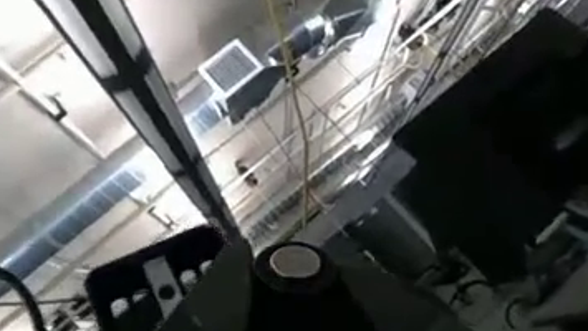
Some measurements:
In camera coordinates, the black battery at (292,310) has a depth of 9.0cm.
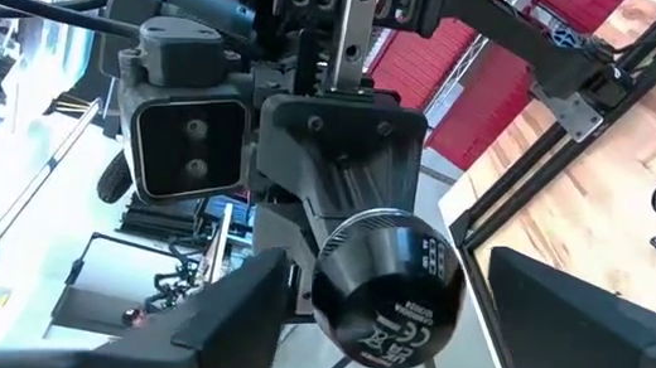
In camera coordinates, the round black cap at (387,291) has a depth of 10.2cm.
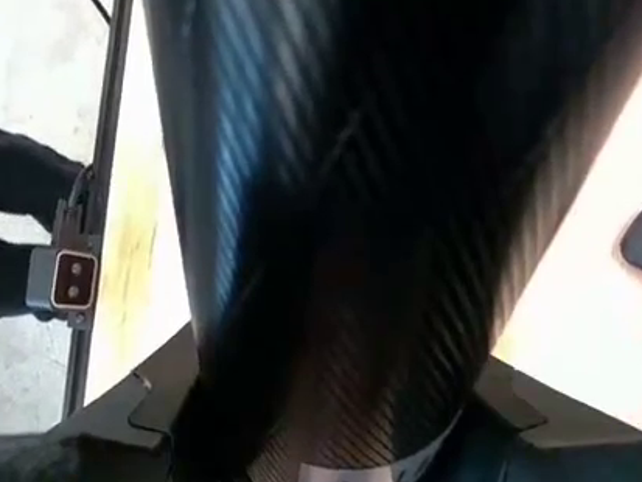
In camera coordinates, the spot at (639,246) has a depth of 31.8cm.
